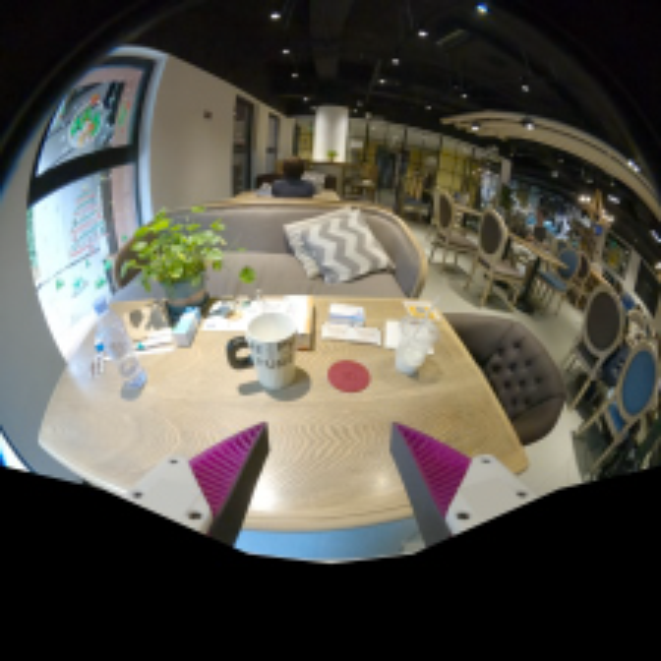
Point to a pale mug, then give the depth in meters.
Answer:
(270, 352), 0.424 meters

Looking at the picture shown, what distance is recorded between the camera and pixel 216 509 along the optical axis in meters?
0.065

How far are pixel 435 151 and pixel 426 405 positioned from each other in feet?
21.847

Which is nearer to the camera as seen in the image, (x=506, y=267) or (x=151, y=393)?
(x=151, y=393)

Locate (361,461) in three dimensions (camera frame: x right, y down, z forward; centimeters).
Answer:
(4.9, 22.0, 38.6)

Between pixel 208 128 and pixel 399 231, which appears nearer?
pixel 399 231

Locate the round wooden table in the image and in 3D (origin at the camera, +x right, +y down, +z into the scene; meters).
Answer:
(178, 429), at (-0.282, 0.184, 0.386)

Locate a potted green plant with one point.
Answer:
(175,258)

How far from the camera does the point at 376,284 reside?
4.426ft

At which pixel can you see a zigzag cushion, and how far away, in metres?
(334, 243), 1.348 metres

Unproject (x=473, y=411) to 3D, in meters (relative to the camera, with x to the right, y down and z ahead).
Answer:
(0.305, 0.178, 0.474)

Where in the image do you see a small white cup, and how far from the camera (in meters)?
(414, 346), 0.521 meters

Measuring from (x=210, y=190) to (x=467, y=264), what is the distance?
12.026ft

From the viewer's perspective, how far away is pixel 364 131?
4.663 metres

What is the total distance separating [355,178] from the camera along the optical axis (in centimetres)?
511.0

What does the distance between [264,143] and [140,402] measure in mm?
5217

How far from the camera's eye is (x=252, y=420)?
430 millimetres

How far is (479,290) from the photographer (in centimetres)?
269.3

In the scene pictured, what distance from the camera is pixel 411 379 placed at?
546mm

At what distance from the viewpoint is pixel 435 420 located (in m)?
0.458

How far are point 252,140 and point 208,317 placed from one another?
4.461 meters

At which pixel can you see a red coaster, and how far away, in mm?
(349,376), 540 mm

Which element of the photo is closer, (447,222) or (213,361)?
(213,361)
